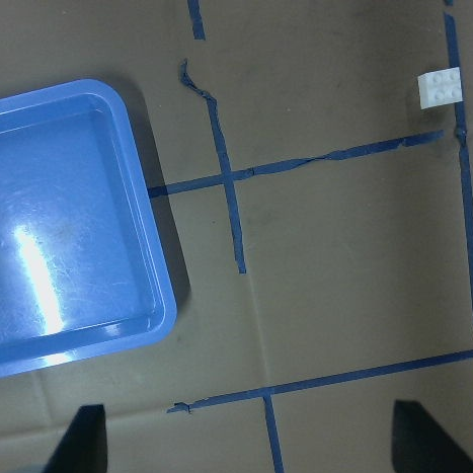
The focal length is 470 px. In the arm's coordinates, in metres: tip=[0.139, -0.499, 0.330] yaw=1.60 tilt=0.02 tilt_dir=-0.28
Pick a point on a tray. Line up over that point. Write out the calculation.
Tray: pixel (16, 234)
Going straight down, the gripper lands at: (225, 258)
Offset right in the image ≈ -0.215 m
Offset up in the image ≈ 0.031 m
Image right, in the arm's axes = (cos(yaw), sin(yaw)) = (cos(1.60), sin(1.60)) = (-0.029, 1.000)
Image up, in the arm's axes = (-sin(yaw), cos(yaw)) = (-1.000, -0.029)
Move = offset right * image right + offset up * image up = -0.215 * (-0.029, 1.000) + 0.031 * (-1.000, -0.029) = (-0.025, -0.216) m
Target = tip + move = (0.139, -0.499) + (-0.025, -0.216) = (0.114, -0.715) m
Distance to move = sqrt((-0.025)^2 + (-0.216)^2) = 0.217 m
Already lined up (within 0.02 m)? 0.217 >= 0.02, so no
